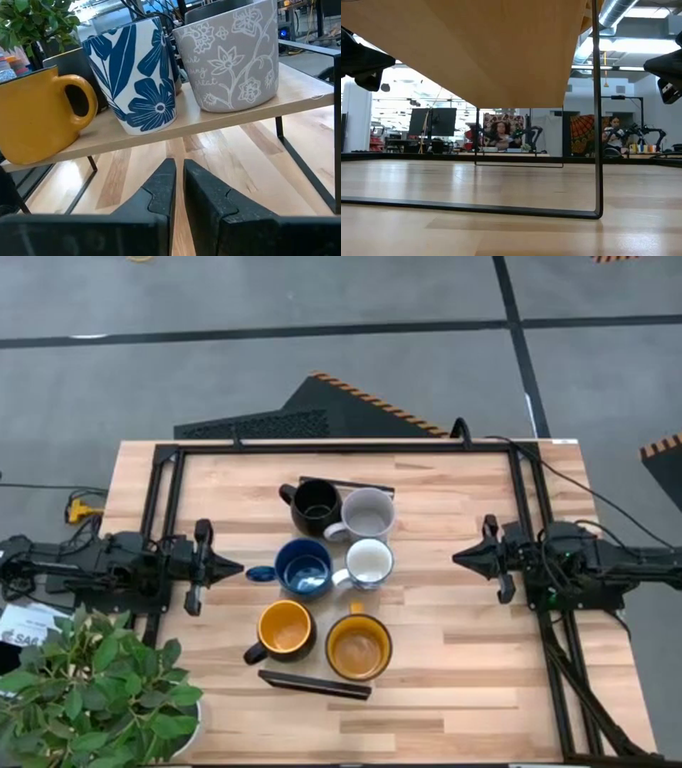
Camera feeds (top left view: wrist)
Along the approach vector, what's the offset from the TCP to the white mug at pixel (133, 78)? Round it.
5 in.
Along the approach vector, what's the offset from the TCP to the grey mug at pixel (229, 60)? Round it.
5 in.
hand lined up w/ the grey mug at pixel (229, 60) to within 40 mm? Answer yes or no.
No.
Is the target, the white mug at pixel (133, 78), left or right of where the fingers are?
Left.
